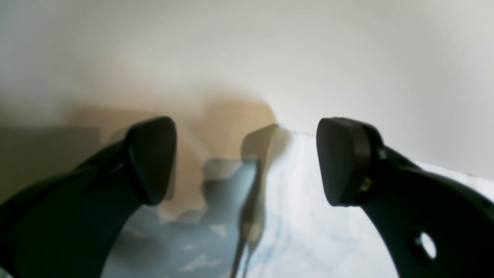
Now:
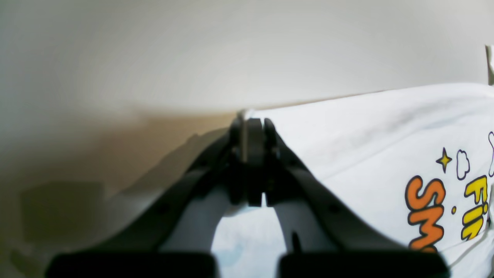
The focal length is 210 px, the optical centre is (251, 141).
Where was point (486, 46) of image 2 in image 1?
out of view
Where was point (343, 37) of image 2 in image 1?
[432, 139]
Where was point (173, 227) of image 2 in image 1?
on the gripper
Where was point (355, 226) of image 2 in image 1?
on the gripper
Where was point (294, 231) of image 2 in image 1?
on the gripper
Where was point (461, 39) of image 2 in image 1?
out of view
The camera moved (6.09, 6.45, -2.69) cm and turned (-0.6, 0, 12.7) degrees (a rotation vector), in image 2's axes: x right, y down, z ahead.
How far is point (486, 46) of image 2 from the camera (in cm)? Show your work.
In image 1: out of view, so can't triangulate
Estimated depth ≈ 26.4 cm
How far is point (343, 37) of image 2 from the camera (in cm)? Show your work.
In image 1: (432, 139)
Lens distortion: small
Corrected for the turn = (432, 139) rotated by (0.6, 0, -12.7) degrees = (427, 97)
Parallax in x = 427 - 343 = 84 px
Pixels from centre = 427 - 251 = 176 px
Depth = (focal length × move right - pixels from centre × move ahead) / parallax = (210 × 6.09 - 176 × (-2.69)) / 84 = (1278.9 - (-473.44)) / 84 = 1752.34 / 84 = 20.9 cm
